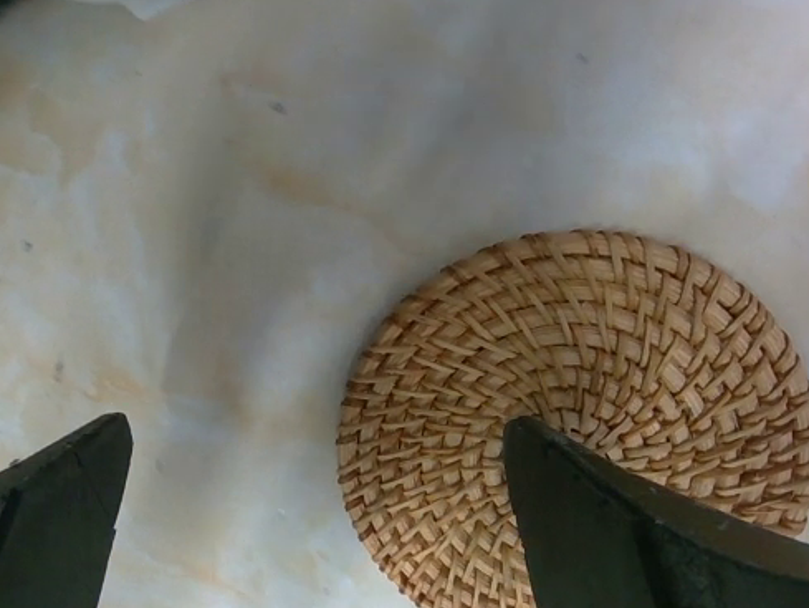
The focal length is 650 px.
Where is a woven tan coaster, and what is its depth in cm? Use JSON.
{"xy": [614, 337], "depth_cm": 14.3}
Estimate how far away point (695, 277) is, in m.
0.14
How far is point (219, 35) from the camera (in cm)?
14.9
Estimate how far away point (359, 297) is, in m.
0.16
